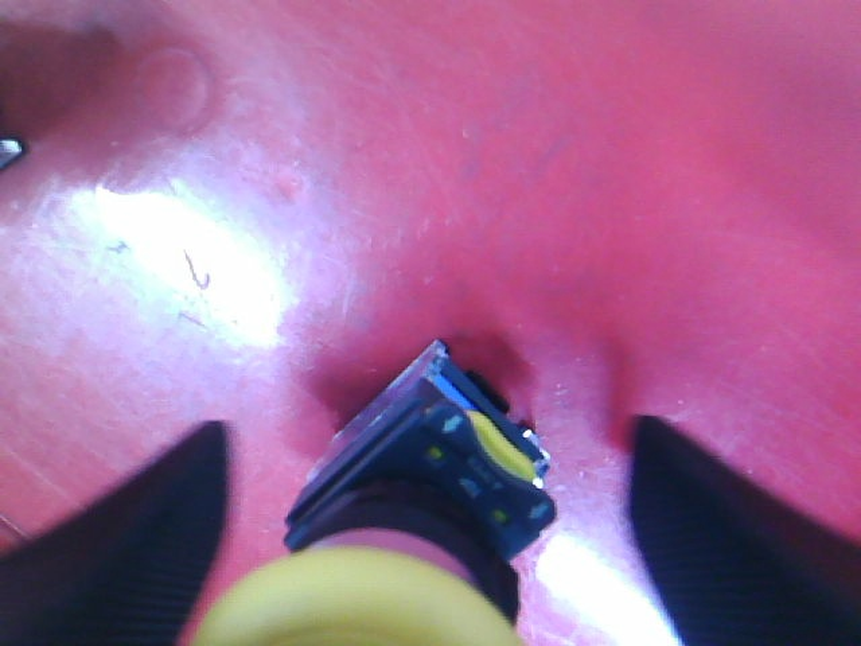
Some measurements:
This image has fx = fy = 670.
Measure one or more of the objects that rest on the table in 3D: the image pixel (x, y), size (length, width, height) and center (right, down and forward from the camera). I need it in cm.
black metal part: [419, 431]; [4.0, 2.4, 4.1]; [0.0, 1.9, 12.1] cm

